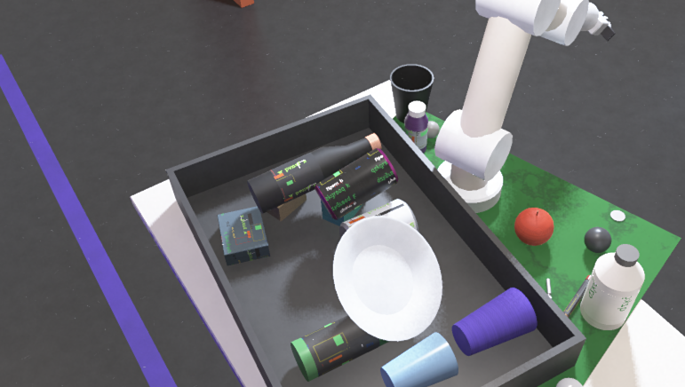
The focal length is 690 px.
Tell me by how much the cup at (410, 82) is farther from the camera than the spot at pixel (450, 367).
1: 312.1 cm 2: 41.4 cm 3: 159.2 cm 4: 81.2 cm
2
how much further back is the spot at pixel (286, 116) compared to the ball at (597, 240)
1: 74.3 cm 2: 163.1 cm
2
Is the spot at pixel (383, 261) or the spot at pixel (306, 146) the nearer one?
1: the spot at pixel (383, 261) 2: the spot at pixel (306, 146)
1
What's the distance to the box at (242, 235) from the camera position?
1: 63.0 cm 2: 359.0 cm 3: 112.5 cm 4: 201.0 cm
3
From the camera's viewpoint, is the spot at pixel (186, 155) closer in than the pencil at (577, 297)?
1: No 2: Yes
1
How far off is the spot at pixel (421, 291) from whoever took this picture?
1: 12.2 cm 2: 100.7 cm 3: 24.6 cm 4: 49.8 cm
2
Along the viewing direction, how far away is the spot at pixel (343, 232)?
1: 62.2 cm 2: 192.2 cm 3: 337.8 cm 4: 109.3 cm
4
